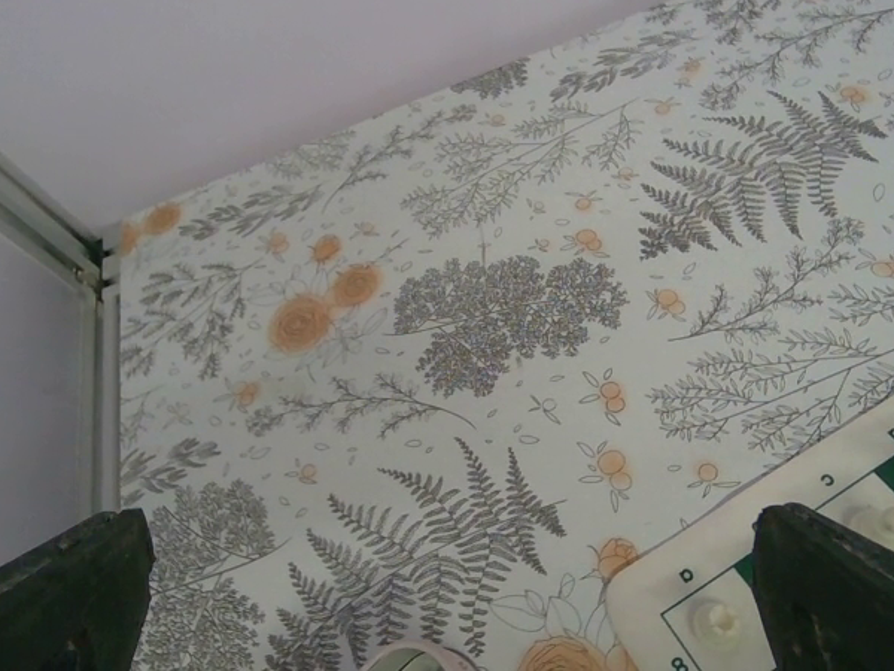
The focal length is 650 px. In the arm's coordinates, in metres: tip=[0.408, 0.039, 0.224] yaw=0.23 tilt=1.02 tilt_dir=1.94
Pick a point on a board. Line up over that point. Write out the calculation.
Board: pixel (857, 473)
Spot straight below the gripper: (564, 658)
Offset right in the picture ≈ 0.133 m
Offset up in the picture ≈ 0.067 m
Picture right, in the arm's axes = (cos(yaw), sin(yaw)) = (cos(0.23), sin(0.23)) = (0.974, 0.228)
Picture up, in the arm's axes = (-sin(yaw), cos(yaw)) = (-0.228, 0.974)
Move = offset right * picture right + offset up * picture up = 0.133 * (0.974, 0.228) + 0.067 * (-0.228, 0.974) = (0.114, 0.096) m
New position = tip + move = (0.408, 0.039) + (0.114, 0.096) = (0.522, 0.135) m
Length of the move = sqrt(0.114^2 + 0.096^2) = 0.149 m
Lined up before the move (within 0.02 m)? 0.149 >= 0.02, so no
